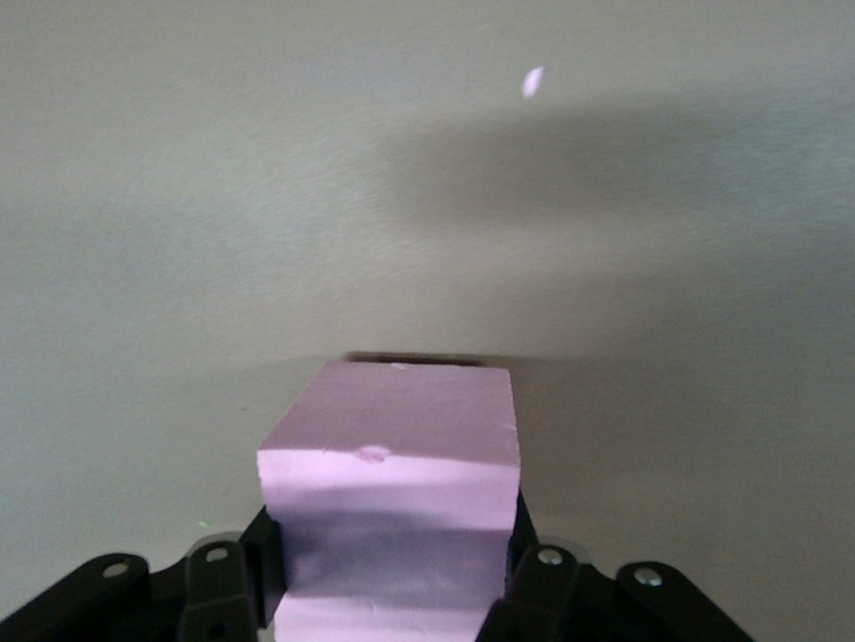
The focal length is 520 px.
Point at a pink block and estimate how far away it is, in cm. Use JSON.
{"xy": [390, 464], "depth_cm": 11.8}
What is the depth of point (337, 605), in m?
0.131
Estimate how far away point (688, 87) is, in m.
0.157
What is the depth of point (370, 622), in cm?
13.1
